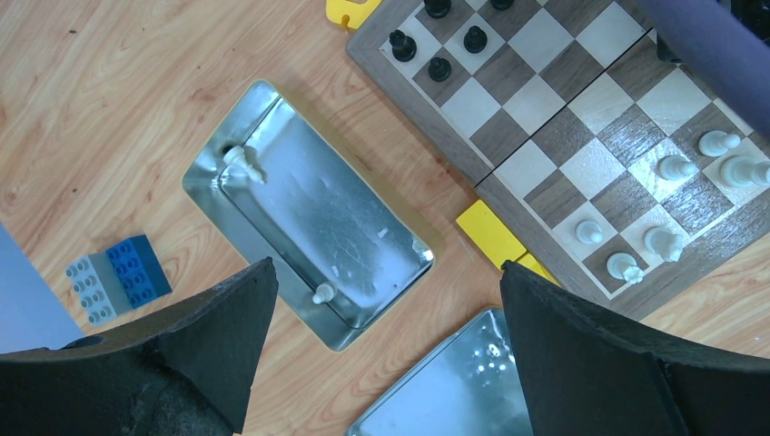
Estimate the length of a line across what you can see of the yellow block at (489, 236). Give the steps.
Real span: about 2.5 cm
Edges: (478, 247), (504, 224)
Apparent span = sqrt((504 - 478)^2 + (247 - 224)^2) = 35 px
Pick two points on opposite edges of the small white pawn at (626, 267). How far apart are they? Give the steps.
Real span: about 2.4 cm
Edges: (607, 260), (643, 274)
Apparent span = sqrt((643 - 607)^2 + (274 - 260)^2) = 39 px
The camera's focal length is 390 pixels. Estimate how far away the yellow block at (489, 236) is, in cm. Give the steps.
Distance = focal length * real span / apparent span = 390 * 2.5 / 35 = 27.9 cm
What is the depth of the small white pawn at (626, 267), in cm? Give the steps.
Distance = focal length * real span / apparent span = 390 * 2.4 / 39 = 24.0 cm
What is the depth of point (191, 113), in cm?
35.8
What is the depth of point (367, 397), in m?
0.353
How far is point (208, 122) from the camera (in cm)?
35.5
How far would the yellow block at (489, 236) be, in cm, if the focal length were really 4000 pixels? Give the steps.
Distance = focal length * real span / apparent span = 4000 * 2.5 / 35 = 285.7 cm
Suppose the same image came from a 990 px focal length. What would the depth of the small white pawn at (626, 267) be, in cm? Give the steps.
Distance = focal length * real span / apparent span = 990 * 2.4 / 39 = 60.9 cm
